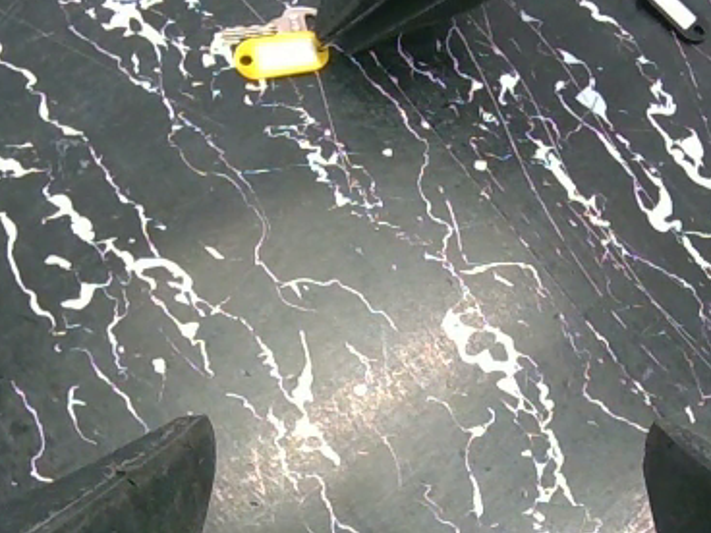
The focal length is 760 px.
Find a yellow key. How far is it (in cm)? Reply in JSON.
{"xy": [279, 55], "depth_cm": 39.2}
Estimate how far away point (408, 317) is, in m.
0.366
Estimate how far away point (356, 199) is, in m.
0.379
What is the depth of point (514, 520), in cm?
34.6
